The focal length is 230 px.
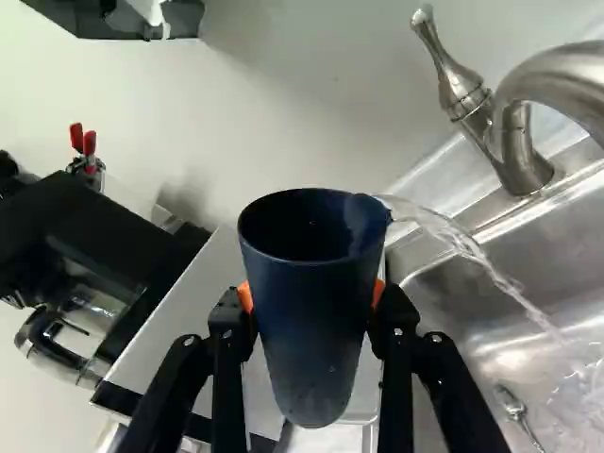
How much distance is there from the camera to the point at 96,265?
387 millimetres

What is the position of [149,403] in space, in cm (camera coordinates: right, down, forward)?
(-6.6, 6.9, 9.0)

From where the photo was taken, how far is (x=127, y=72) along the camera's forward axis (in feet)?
1.40

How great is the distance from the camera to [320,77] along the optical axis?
0.37 meters

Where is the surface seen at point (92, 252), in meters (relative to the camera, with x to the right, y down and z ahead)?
(-0.380, 0.030, 0.388)

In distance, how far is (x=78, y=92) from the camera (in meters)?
0.47

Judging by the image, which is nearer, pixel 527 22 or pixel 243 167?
pixel 527 22

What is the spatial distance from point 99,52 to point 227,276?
496 mm

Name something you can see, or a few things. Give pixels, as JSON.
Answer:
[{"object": "dark cup", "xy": [311, 340]}]

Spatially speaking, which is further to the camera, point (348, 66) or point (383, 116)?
point (383, 116)

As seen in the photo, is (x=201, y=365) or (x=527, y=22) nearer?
(x=201, y=365)

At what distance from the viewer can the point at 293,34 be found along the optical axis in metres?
0.34

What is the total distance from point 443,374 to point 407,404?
0.03 metres

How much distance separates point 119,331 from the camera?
1.184 feet

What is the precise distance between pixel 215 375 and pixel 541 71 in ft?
0.82

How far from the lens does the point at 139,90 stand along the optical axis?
0.45m

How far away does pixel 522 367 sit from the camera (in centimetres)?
35.9

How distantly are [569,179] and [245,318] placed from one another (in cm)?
40.0
